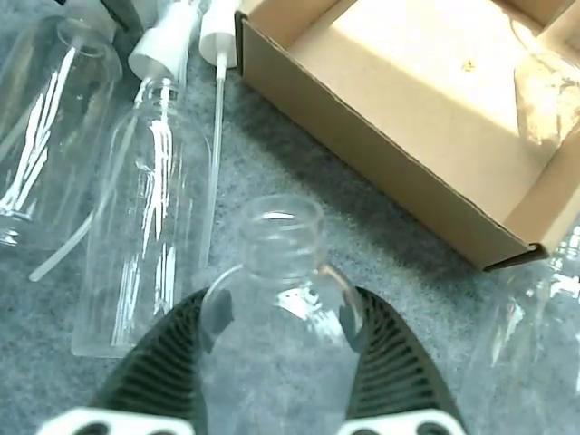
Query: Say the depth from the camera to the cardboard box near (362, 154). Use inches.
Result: 6.9 inches
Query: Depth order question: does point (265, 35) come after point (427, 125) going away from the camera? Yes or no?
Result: No
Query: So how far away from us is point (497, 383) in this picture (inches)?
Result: 6.7 inches
